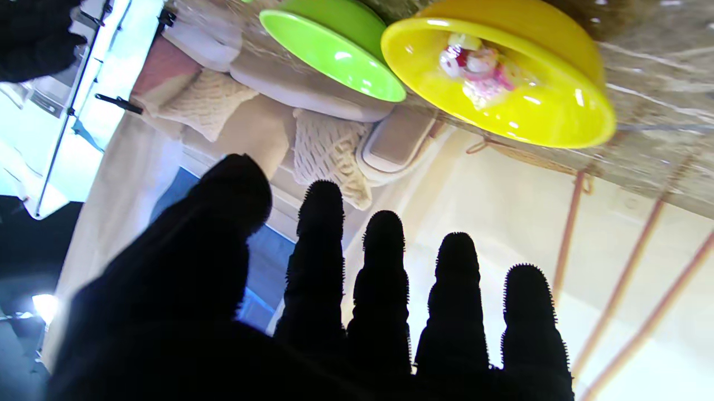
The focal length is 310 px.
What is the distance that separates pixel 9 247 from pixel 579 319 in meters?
3.628

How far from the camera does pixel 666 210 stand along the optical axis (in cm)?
42.3

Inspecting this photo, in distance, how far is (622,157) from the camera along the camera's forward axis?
1.067ft

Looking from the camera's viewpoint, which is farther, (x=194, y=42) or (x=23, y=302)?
(x=23, y=302)

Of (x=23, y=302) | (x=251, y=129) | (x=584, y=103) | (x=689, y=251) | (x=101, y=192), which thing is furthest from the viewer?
(x=23, y=302)

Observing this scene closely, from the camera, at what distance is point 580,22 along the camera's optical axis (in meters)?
0.166

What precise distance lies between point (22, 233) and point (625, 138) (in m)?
3.652

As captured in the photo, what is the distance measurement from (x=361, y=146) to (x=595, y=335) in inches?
19.05

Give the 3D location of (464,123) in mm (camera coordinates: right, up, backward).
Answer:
(175, 137, -514)

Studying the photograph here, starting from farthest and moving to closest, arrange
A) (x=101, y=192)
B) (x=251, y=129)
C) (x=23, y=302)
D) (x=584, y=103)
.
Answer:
(x=23, y=302) → (x=101, y=192) → (x=251, y=129) → (x=584, y=103)

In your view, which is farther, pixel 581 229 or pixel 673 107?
pixel 581 229

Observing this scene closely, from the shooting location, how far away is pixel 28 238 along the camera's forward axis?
2.426 m

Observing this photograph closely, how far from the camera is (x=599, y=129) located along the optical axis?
0.174 meters

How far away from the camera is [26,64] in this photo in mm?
213

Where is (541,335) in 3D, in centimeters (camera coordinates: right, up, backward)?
(6.1, -4.4, -10.2)

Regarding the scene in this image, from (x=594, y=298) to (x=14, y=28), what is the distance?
2.244 ft

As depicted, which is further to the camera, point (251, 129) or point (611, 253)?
point (251, 129)

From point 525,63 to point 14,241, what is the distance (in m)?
3.612

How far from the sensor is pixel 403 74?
0.757 ft

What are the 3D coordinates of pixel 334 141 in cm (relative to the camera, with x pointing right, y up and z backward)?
(-5.4, 13.1, -62.0)

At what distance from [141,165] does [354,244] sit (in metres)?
0.673

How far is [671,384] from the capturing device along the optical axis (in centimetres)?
39.3

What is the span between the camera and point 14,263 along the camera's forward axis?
7.755 feet
